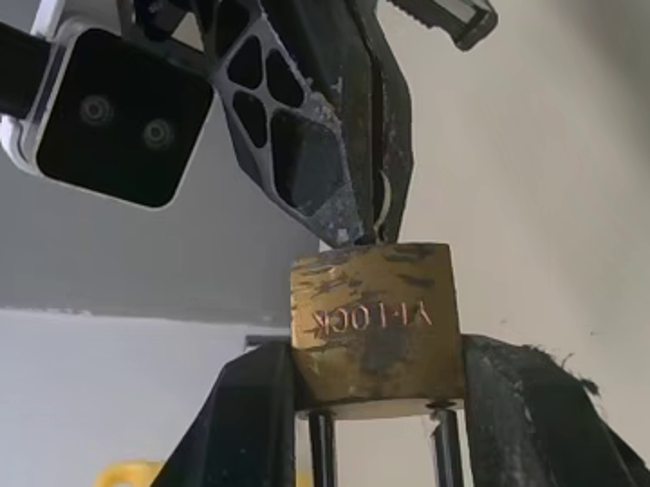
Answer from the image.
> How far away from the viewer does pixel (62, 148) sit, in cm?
16.8 centimeters
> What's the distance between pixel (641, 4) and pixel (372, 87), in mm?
159 millimeters
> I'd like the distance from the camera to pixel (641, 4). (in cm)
23.4 centimeters
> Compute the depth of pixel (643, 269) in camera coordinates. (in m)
0.220 meters
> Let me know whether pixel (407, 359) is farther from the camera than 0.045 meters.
Yes
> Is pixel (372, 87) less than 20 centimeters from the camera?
Yes
